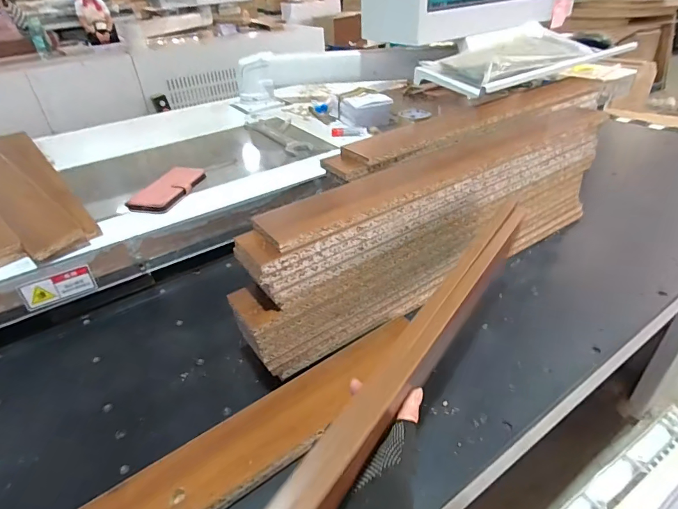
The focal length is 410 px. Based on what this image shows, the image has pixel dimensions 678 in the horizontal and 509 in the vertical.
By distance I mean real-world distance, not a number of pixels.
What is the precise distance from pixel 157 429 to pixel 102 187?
2.371 ft

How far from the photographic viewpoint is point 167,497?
1.415 ft

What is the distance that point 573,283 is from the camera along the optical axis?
74.1cm

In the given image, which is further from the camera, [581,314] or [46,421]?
[581,314]

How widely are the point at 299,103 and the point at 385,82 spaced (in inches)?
12.25

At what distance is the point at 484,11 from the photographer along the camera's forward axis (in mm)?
1233

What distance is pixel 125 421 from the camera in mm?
542

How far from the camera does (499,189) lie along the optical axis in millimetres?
696

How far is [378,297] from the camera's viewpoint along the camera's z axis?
61.1cm

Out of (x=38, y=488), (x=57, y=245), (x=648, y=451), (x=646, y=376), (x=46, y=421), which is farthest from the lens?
(x=646, y=376)

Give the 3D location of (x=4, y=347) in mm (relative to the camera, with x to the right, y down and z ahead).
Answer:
(-539, 150, 663)

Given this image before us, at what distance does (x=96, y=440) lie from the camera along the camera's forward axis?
0.52 metres

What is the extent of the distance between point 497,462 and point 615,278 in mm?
458

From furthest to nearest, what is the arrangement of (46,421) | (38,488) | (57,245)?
(57,245), (46,421), (38,488)

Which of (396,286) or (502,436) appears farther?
(396,286)

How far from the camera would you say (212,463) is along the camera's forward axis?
455 mm

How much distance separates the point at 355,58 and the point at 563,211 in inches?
31.19

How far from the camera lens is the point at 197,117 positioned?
49.63 inches

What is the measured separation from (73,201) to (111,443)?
0.46 meters

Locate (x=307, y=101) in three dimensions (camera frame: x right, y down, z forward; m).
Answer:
(-0.101, -0.487, 1.314)

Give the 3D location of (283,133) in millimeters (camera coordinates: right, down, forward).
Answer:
(-152, -327, 1116)

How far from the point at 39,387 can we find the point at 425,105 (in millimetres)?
1268

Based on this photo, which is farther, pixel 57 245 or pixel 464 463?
pixel 57 245
